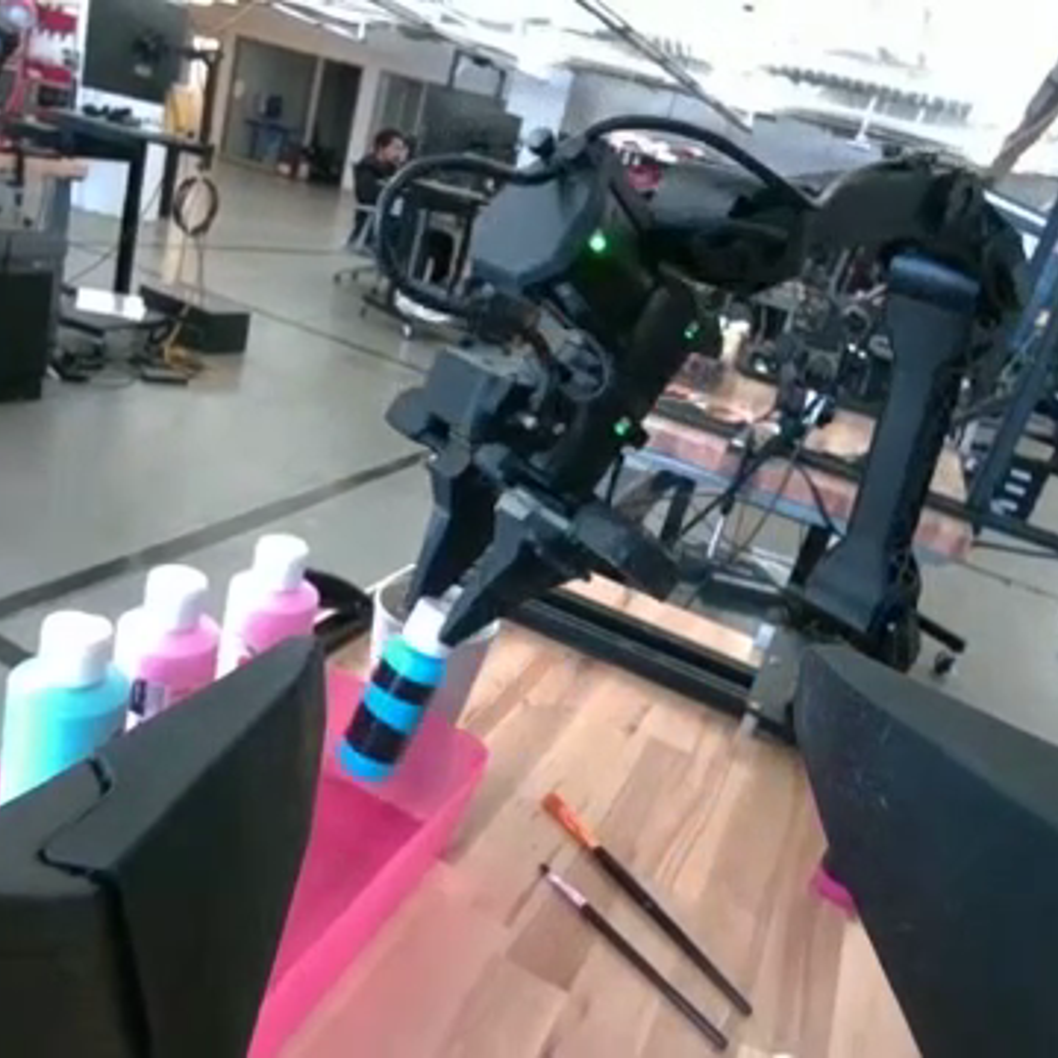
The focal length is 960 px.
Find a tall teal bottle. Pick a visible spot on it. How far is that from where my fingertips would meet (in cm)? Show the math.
Where the fingertips would meet: at (564, 703), depth: about 11.0 cm
Tall teal bottle: at (69, 692), depth: about 39.3 cm
Forward = object depth - fingertip depth = 39.3 - 11.0 = 28.3 cm
Right of the fingertips: about -17.9 cm
Down from the fingertips: about 4.5 cm
Total distance = sqrt(forward^2 + right^2 + down^2) = sqrt(28.3^2 + (-17.9)^2 + 4.5^2) = 33.8 cm
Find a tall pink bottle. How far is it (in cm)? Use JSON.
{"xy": [166, 630], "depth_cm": 45.0}
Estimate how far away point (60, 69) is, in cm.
350.9
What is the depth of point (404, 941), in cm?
50.0
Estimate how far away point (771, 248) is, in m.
0.458
